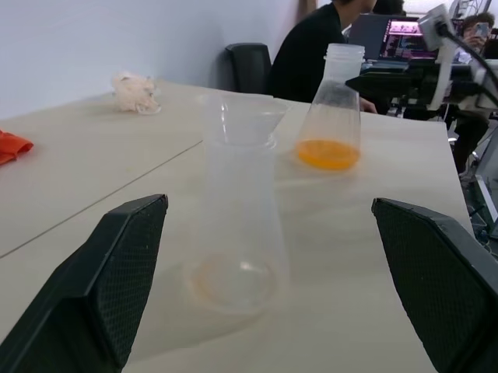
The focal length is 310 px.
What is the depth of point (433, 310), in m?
0.070
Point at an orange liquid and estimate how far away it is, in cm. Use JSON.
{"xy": [327, 155], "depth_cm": 41.7}
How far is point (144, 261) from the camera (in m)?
0.078
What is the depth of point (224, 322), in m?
0.205
